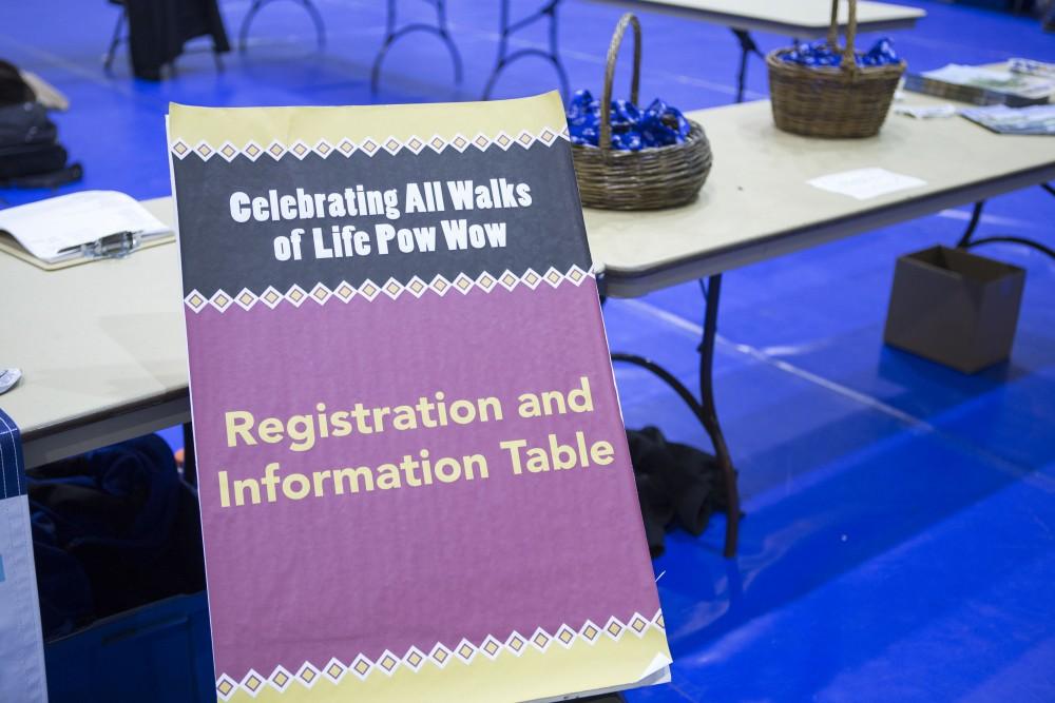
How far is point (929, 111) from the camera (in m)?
2.650
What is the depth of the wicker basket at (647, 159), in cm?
183.1
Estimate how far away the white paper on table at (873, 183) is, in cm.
206.8
